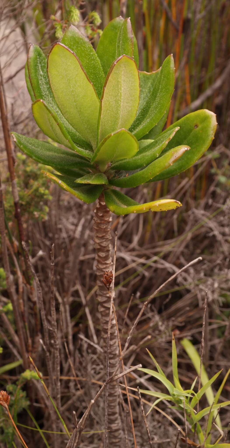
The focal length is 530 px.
- Guess how far the brown stick at (55, 333) is from the lens. Round it.
- Close to 0.38 m.
- How far does the stem with leaf scar at (104, 313) lie from the point of view of this shot? Round it.
- About 0.39 m.
- In this picture, how far from the camera is pixel (70, 66)? Round it.
- It's about 0.33 m away.
